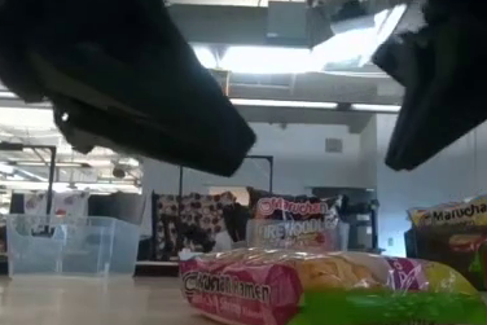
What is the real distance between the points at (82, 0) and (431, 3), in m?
0.22
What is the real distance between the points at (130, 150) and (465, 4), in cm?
20.9
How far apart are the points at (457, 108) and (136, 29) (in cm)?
17.7
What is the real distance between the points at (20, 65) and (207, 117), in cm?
8.1
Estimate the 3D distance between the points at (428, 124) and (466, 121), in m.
0.02
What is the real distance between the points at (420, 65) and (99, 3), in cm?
19.3
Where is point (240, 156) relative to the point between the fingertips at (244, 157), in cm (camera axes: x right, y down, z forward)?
-0.1, 0.2, -1.7
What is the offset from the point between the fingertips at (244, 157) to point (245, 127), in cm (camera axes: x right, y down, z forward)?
0.1, -0.9, -1.7
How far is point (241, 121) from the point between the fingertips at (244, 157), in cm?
2.1
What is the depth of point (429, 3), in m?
0.27
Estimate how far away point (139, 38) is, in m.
0.15
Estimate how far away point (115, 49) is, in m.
0.15
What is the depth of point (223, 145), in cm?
16.3
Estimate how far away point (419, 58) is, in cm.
25.5
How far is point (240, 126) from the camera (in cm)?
16.5
